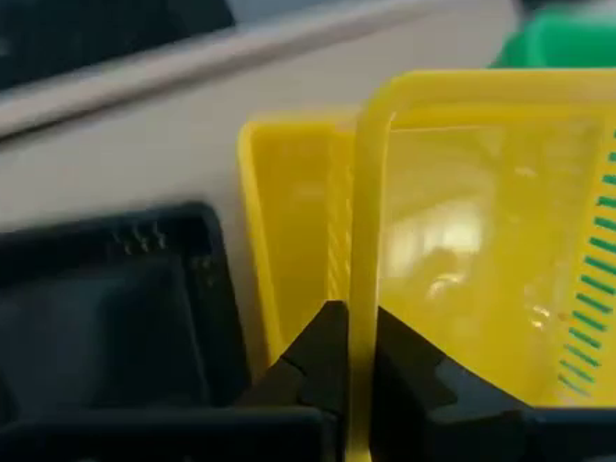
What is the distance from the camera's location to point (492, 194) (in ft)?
0.517

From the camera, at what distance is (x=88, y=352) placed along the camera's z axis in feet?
0.627

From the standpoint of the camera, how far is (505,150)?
0.153 meters

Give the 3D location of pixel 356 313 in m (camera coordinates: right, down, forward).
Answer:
(0.009, 0.015, 0.079)

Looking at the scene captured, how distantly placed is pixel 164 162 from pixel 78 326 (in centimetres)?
8.4

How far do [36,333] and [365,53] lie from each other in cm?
22.5

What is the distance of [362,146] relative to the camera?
2.80 inches

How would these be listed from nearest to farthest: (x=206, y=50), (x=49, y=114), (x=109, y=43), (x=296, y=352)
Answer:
(x=296, y=352)
(x=49, y=114)
(x=206, y=50)
(x=109, y=43)

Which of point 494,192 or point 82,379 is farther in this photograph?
point 82,379

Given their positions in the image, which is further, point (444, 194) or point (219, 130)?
point (219, 130)

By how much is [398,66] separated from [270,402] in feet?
0.823

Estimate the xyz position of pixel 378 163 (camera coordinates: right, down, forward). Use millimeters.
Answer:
(11, -11, 71)

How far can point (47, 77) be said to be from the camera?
0.523 metres

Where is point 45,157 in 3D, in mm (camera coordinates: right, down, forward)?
(-119, -33, 204)

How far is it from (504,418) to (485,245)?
0.133 metres

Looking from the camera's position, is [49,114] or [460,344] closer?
[460,344]

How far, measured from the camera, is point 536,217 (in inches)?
6.30

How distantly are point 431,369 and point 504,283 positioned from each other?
0.109 meters

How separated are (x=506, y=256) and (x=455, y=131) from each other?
50 mm

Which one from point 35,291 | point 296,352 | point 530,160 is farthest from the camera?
point 35,291

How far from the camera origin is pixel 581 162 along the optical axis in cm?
15.3

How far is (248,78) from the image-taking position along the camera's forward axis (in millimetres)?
248

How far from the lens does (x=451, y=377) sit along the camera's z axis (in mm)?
66
